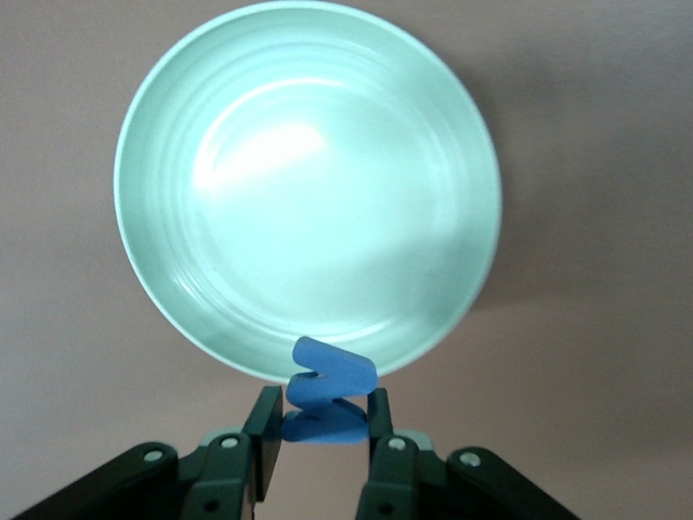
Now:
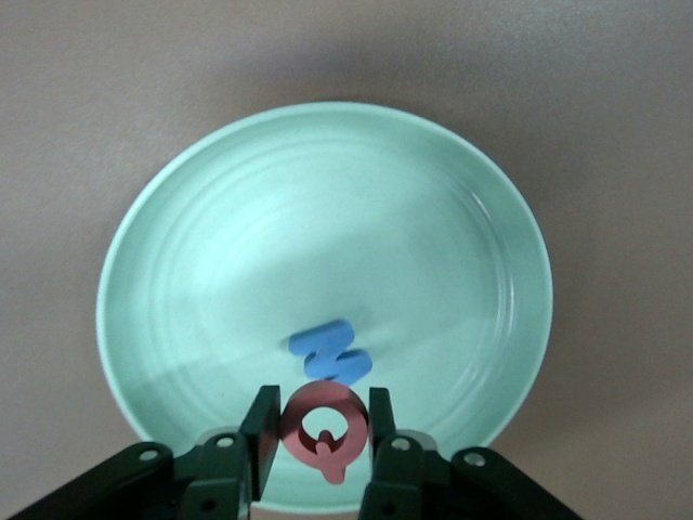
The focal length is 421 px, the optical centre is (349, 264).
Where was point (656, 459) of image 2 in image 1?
[626, 406]
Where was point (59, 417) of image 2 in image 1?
[89, 273]
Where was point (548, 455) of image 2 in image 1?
[510, 381]
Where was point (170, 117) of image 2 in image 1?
[184, 20]
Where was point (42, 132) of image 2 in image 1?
[90, 29]
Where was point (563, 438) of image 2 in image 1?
[527, 365]
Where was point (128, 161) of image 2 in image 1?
[151, 57]
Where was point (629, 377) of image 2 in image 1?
[598, 311]
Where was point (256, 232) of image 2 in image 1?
[246, 124]
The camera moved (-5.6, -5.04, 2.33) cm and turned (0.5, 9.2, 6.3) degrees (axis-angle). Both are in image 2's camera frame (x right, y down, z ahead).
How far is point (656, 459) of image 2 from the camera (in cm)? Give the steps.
Same point in image 1: (626, 406)
Lens distortion: small
Without the rotation = (626, 406) rotated by (-0.5, -9.2, -6.3) degrees = (551, 372)
Disparity in x = 551 - 656 = -105 px
Pixels from centre = 551 - 349 = 202 px
Depth = (focal length * move right - pixels from centre * move ahead) / disparity = (421 * (-5.6) - 202 * 2.33) / (-105) = (-2357.6 - 470.66) / (-105) = -2828.26 / (-105) = 26.9 cm
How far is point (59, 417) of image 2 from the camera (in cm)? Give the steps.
Same point in image 1: (89, 273)
Lens distortion: small
Without the rotation = (89, 273) rotated by (-0.5, -9.2, -6.3) degrees = (-12, 314)
Disparity in y = 314 - 417 = -103 px
Pixels from centre = 314 - 264 = 50 px
Depth = (focal length * move down - pixels from centre * move ahead) / disparity = (421 * (-5.04) - 50 * 2.33) / (-103) = (-2121.84 - 116.5) / (-103) = -2238.34 / (-103) = 21.7 cm
